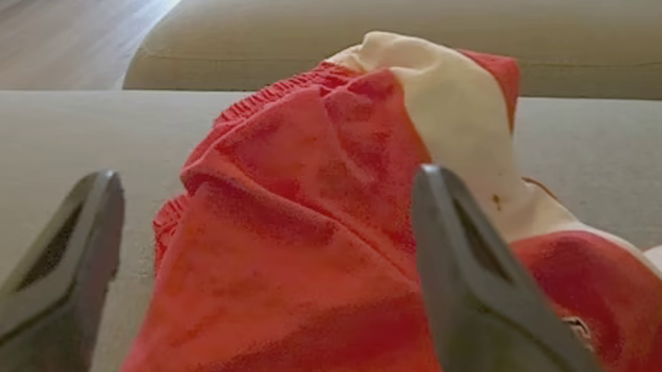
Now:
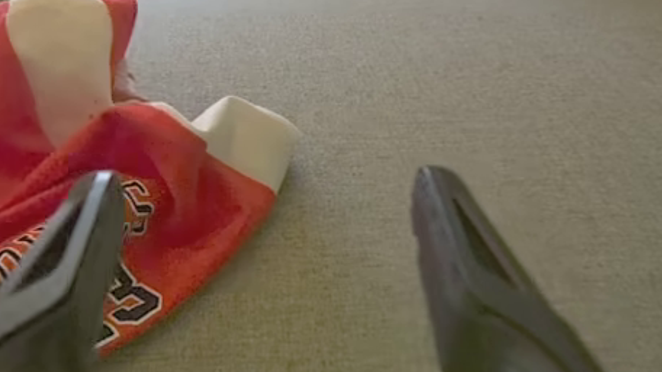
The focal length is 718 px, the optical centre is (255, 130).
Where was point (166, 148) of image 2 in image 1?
[626, 292]
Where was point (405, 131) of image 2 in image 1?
out of view
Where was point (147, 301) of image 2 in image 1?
out of view
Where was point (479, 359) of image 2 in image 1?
on the gripper
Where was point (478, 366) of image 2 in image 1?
on the gripper
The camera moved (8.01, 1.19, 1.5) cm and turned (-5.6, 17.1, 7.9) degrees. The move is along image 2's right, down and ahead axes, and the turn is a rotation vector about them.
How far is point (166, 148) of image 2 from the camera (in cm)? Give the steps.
Match in image 1: (626, 292)
Lens distortion: small
Without the rotation = (626, 292) rotated by (5.6, -17.1, -7.9) degrees = (393, 174)
Disparity in x = 393 - 166 = 227 px
Pixels from centre = 393 - 255 = 138 px
Depth = (focal length * move right - pixels from centre * move ahead) / disparity = (718 * 8.01 - 138 * 1.5) / 227 = (5751.18 - 207) / 227 = 5544.18 / 227 = 24.4 cm
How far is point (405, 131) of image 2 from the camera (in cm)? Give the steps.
Match in image 1: out of view, so can't triangulate
Estimated depth ≈ 30.5 cm
